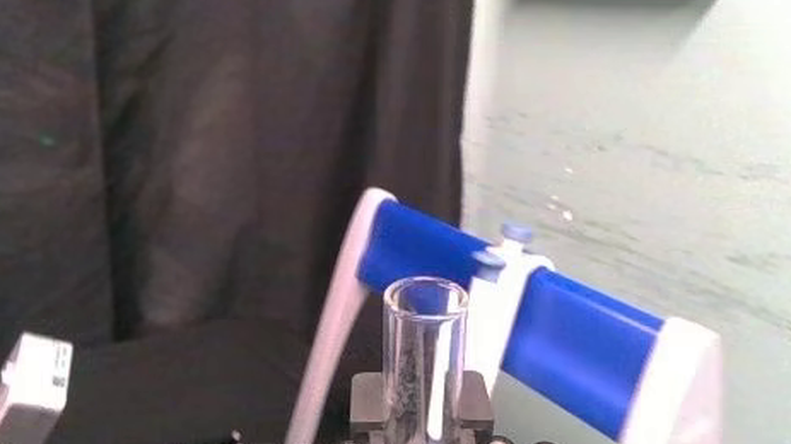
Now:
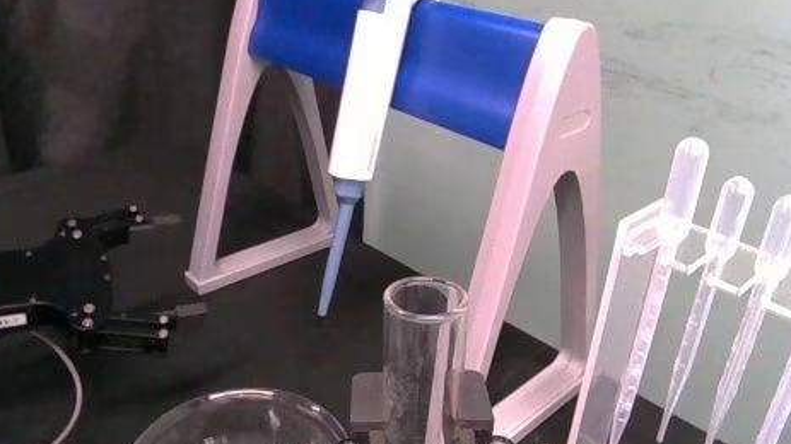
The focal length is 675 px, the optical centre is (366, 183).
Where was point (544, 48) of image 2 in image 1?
[665, 352]
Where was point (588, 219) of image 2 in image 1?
out of view
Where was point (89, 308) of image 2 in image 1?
out of view
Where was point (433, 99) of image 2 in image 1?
[544, 371]
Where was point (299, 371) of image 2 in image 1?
out of view
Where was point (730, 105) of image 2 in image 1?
out of view
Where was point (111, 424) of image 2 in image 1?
out of view
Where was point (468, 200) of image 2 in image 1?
hidden
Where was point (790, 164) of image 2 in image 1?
out of view
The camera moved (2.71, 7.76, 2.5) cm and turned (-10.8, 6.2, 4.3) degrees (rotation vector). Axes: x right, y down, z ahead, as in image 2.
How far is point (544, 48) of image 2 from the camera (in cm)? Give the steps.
In image 1: (665, 352)
Lens distortion: small
Corrected for the turn = (665, 352) rotated by (10.8, -6.2, -4.3) degrees = (581, 199)
Disparity in y = 199 − 48 = 151 px
Pixels from centre = 199 − 183 = 16 px
Depth = (focal length × move down − pixels from centre × move ahead) ÷ disparity = (675 × 7.76 − 16 × 2.5) ÷ 151 = (5238 − 40) ÷ 151 = 5198 ÷ 151 = 34.4 cm
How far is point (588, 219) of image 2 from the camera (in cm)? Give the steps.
In image 1: out of view, so can't triangulate
Depth by eye ≈ 40.8 cm
